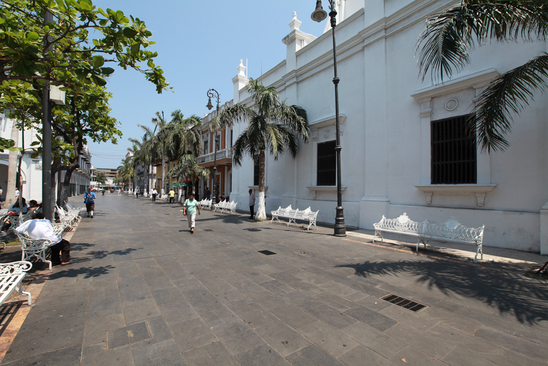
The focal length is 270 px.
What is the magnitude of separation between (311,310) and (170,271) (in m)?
3.10

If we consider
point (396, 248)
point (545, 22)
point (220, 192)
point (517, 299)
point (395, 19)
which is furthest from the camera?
point (220, 192)

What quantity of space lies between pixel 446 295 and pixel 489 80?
697cm

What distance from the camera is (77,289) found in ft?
14.7

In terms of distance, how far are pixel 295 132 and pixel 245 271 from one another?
999cm

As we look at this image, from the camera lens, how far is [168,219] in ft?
46.7

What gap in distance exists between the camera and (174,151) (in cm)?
2758

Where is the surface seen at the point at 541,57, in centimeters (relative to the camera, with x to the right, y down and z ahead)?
(514, -241, 524)

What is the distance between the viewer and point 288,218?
49.1ft

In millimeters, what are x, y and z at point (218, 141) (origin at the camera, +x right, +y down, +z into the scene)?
(-4846, -3617, 23625)

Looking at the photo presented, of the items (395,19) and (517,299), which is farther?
(395,19)

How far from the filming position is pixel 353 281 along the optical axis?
16.5 ft

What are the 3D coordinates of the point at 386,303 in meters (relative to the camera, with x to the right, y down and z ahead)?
(1.69, 1.81, 4.11)

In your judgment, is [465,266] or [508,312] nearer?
[508,312]

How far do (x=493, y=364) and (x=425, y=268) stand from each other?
3.44m

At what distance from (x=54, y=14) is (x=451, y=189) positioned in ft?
35.0

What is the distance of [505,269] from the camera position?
574 cm

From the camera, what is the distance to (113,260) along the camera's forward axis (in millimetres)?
6305

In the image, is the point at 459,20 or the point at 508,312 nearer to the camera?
the point at 508,312

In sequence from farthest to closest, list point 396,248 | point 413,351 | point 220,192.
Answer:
point 220,192 → point 396,248 → point 413,351

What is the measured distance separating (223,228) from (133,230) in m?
3.47

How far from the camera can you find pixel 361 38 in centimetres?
1213

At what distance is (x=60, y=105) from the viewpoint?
6.25 metres
